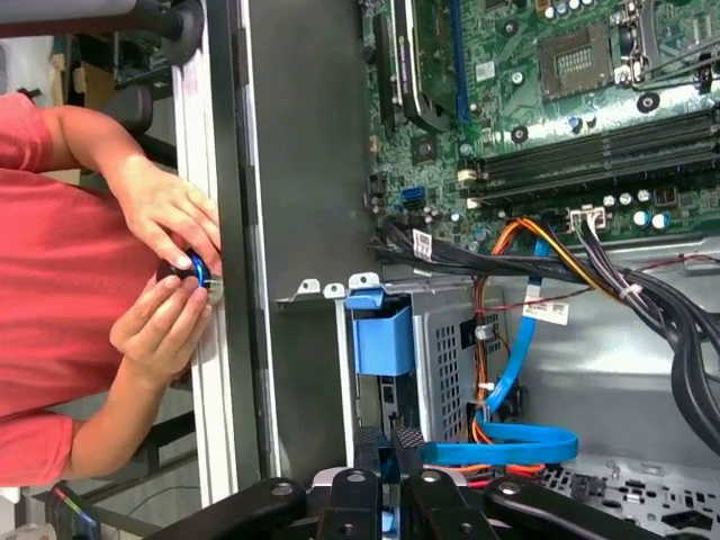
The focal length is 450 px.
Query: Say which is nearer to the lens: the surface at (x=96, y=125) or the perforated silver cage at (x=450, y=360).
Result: The perforated silver cage at (x=450, y=360) is nearer.
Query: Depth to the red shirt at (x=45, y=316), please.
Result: Around 23.3 inches.
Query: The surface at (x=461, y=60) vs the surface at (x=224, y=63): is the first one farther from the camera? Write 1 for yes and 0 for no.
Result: 1
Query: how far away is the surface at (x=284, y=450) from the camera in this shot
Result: 9.5 inches or so.
